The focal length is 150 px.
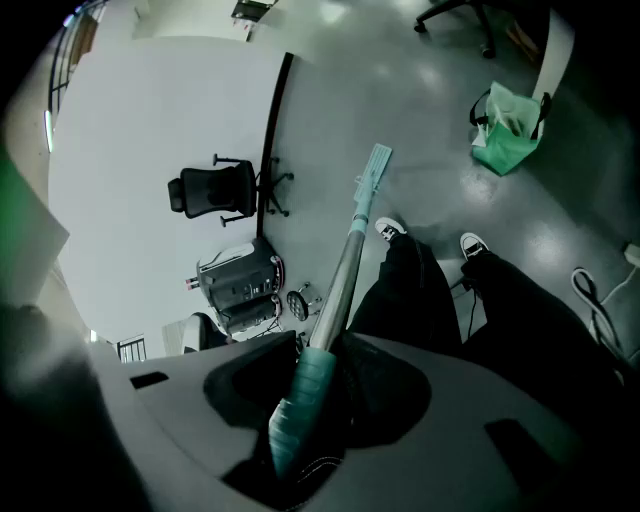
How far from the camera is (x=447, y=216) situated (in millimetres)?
542

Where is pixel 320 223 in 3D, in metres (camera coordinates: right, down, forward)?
(0.006, -0.273, 1.222)

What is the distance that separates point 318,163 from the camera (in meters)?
1.068

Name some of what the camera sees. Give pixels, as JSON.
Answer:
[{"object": "teal grip", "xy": [299, 399]}]

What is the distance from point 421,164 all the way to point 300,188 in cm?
101.3

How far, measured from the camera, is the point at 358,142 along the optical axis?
0.772m

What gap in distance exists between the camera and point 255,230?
2.179 m

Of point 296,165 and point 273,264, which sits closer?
point 296,165

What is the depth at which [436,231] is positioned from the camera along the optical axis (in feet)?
1.960

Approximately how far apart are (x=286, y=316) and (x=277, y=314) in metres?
0.251

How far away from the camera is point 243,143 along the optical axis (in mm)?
1325

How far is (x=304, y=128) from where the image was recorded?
107.1cm

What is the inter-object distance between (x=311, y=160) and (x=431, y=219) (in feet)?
3.255

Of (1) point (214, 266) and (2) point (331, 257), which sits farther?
(1) point (214, 266)

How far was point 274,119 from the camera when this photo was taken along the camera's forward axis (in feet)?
4.317

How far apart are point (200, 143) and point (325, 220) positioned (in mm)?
1480

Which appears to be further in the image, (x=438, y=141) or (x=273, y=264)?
(x=273, y=264)

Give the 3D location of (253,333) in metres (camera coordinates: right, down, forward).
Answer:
(-1.335, 1.546, 2.730)
